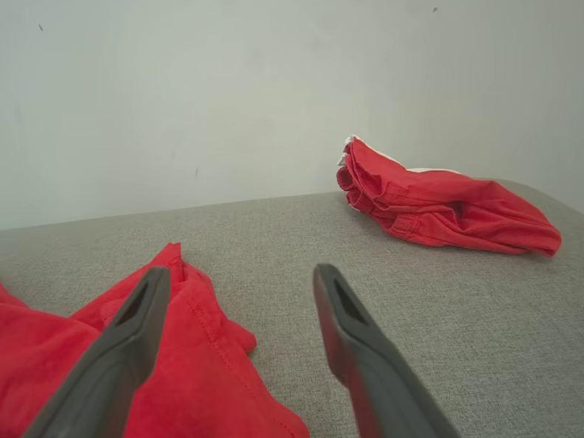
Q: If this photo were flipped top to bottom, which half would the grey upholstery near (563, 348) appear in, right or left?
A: Right
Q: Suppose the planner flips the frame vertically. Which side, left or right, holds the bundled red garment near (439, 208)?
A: Right
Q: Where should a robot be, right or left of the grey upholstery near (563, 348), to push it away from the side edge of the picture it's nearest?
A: Right
